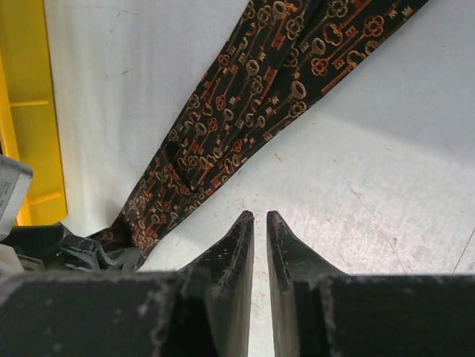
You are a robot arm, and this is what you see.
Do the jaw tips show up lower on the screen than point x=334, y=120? yes
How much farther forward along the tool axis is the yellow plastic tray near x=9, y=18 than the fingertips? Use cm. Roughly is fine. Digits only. 24
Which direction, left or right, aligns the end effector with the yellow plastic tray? left
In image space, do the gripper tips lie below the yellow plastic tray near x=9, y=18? yes
